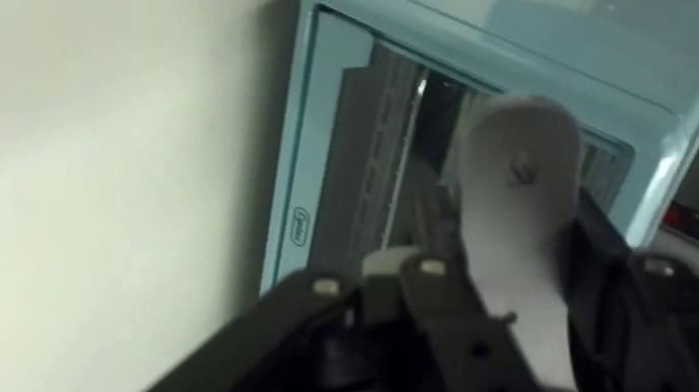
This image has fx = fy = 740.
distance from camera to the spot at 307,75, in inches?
13.8 in

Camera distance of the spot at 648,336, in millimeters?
115 mm

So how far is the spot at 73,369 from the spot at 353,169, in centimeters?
17.3 cm

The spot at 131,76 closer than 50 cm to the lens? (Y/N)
Y

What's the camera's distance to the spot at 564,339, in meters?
0.157 m

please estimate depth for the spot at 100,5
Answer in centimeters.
27.4 cm

